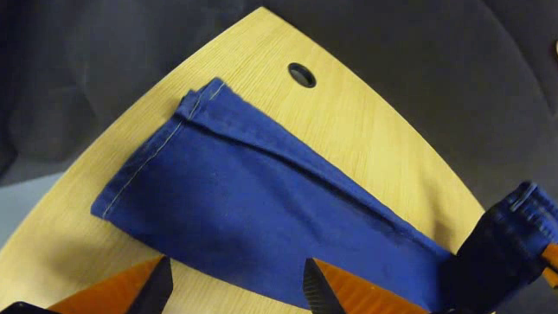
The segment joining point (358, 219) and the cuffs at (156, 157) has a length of 27.1 cm.
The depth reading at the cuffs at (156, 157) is 23.1 cm.
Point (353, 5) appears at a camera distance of 44.3 cm.
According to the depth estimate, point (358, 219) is 35.8 cm from the camera.
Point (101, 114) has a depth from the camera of 63.5 cm.
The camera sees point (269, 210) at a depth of 28.6 cm.
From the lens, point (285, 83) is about 41.8 cm away.
